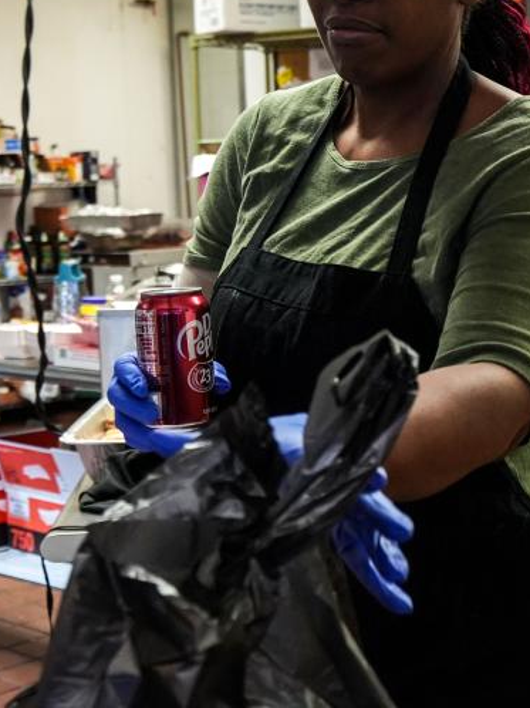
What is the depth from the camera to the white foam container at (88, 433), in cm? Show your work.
Opposite edges: (62, 444), (110, 404)
Real span parallel to the image plane ≈ 11.3 cm
Span in pixels = √((110 - 62)² + (444 - 404)²) = 62 px
Focal length ≈ 1310 px
Depth = focal length · real span / span in pixels = 1310 · 11.3 / 62 = 238.8 cm
